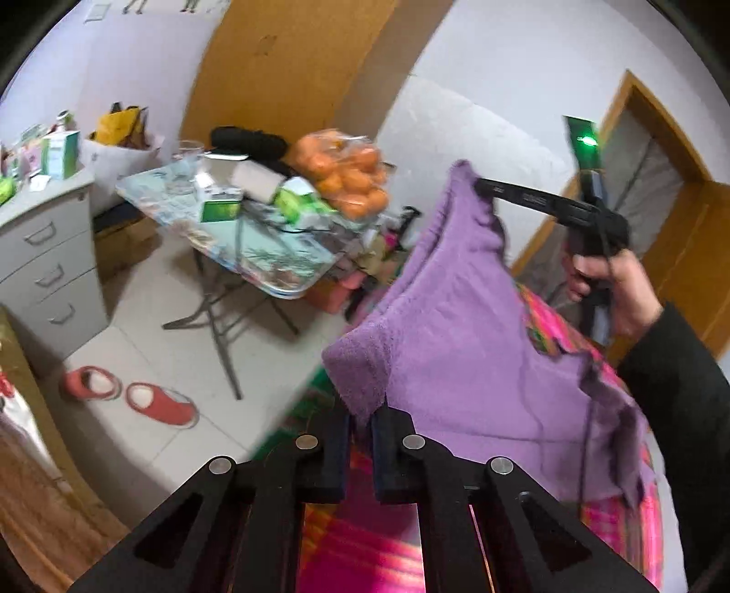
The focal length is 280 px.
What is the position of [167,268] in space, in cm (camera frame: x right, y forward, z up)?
(-89.8, 105.5, 20.5)

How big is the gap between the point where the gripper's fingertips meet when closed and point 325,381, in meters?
0.073

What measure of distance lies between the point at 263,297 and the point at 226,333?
10.37 inches

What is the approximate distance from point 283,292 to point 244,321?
0.710m

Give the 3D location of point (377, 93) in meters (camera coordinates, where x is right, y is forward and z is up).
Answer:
(0.059, 0.912, 0.920)

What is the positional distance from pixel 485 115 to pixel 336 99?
30.27 inches

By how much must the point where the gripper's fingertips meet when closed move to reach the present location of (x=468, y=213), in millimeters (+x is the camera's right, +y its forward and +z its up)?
(107, 130, 137)

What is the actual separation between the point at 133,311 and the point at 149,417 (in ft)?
1.516

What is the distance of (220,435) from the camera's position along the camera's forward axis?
0.711 m

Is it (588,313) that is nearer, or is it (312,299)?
(588,313)

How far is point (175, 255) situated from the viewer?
1.133 meters

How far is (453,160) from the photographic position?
1.198 m

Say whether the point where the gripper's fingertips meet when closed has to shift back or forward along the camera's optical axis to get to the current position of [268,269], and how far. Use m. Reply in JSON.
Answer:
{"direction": "forward", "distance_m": 0.328}

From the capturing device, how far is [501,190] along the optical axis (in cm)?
24.4

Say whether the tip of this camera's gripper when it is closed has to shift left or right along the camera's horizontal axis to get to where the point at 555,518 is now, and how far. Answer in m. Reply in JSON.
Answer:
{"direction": "right", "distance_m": 0.046}

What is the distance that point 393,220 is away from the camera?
1.368 meters

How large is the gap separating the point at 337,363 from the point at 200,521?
0.246ft

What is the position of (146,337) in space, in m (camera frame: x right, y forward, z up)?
(-0.786, 0.795, -0.088)

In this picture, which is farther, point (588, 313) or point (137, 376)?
point (137, 376)

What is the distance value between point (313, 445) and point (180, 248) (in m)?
1.470

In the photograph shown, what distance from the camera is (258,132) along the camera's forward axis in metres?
0.582

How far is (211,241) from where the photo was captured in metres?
0.442

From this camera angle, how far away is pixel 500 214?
1.237 metres

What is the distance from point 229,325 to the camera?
1.007m

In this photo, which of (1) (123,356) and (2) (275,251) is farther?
(1) (123,356)

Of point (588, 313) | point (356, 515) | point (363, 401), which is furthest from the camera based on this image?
point (588, 313)

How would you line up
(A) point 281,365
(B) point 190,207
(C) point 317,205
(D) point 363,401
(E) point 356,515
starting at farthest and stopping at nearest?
(A) point 281,365, (C) point 317,205, (B) point 190,207, (E) point 356,515, (D) point 363,401
